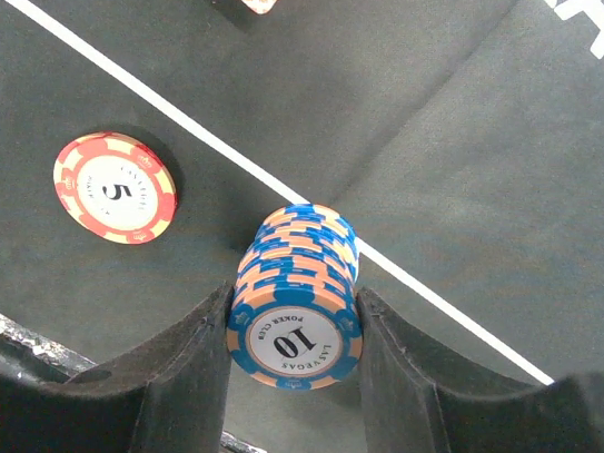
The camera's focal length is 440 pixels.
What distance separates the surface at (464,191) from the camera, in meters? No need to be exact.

approximately 0.15 meters

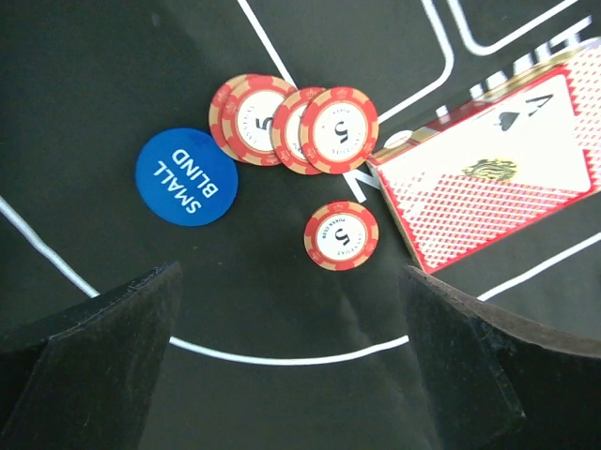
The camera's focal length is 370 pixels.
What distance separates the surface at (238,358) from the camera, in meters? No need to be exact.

approximately 0.23 meters

